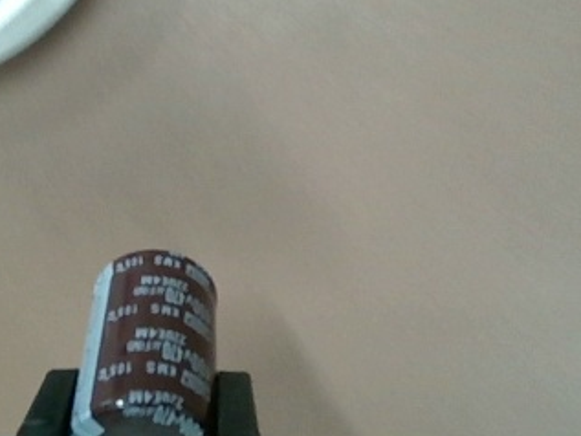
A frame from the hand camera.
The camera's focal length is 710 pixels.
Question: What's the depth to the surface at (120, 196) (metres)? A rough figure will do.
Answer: 0.24 m

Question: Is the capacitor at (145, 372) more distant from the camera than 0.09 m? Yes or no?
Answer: yes

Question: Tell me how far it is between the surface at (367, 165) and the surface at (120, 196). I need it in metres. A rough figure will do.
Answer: 0.08 m

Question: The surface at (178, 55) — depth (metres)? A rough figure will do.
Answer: 0.23 m

